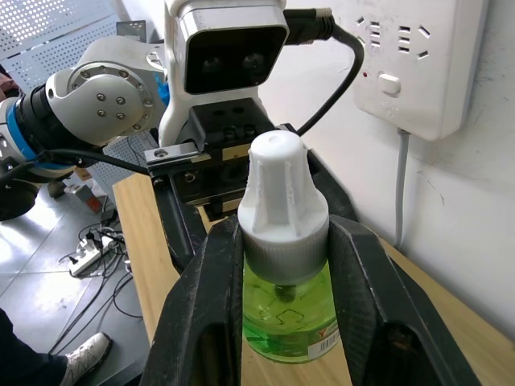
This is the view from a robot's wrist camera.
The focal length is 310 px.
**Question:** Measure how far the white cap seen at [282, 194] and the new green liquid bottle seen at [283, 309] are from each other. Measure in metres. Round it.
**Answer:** 0.04 metres

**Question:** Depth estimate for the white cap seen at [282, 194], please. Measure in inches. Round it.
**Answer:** 3 inches

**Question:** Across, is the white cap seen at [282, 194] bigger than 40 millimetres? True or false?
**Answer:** false

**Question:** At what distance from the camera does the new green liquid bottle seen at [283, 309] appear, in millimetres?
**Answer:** 101 millimetres

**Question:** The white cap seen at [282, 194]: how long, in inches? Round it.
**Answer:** 2 inches

